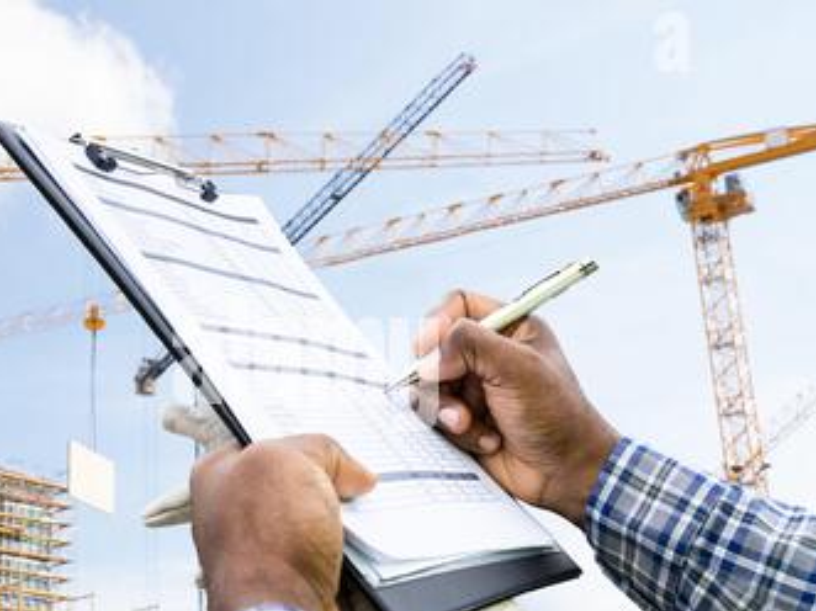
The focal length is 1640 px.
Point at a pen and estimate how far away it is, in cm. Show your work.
Pixel: (514, 311)
Opposite edges: (385, 390), (595, 262)
Apparent size = sqrt((595 - 385)**2 + (390 - 262)**2) = 246 px
Physical size ~ 12.8 cm
Distance = focal length * physical size / apparent size = 1640 * 12.8 / 246 = 85.3 cm
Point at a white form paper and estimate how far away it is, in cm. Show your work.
Pixel: (292, 358)
Opposite edges: (20, 131), (528, 550)
Apparent size = sqrt((528 - 20)**2 + (550 - 131)**2) = 659 px
Physical size ~ 32.1 cm
Distance = focal length * physical size / apparent size = 1640 * 32.1 / 659 = 79.9 cm
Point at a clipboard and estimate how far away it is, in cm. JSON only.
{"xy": [385, 597], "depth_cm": 68.8}
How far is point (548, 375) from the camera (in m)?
0.825
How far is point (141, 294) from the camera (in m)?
0.754
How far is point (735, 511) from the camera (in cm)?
78.9
